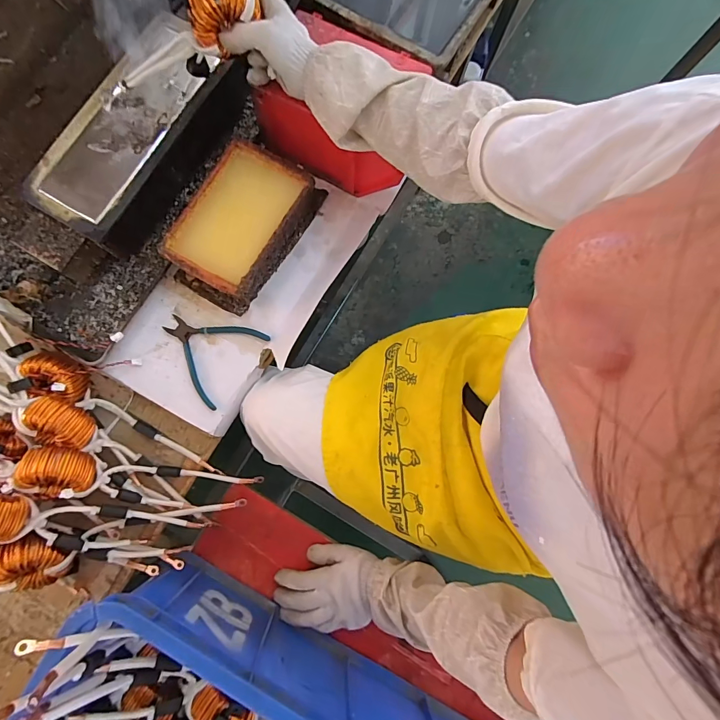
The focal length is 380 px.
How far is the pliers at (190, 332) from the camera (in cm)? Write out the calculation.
Edge pixels: (266, 334), (208, 408)
Actual span across the line of sight ≈ 13.5 cm
Span in the image = √((266 - 208)² + (408 - 334)²) = 94 px
Distance from the camera = focal length · actual span / span in the image = 380 · 13.5 / 94 = 54.6 cm
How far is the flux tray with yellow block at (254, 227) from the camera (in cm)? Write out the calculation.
Edge pixels: (286, 162), (195, 292)
Actual span across the line of sight ≈ 22.7 cm
Span in the image = √((286 - 195)² + (292 - 162)²) = 159 px
Distance from the camera = focal length · actual span / span in the image = 380 · 22.7 / 159 = 54.3 cm
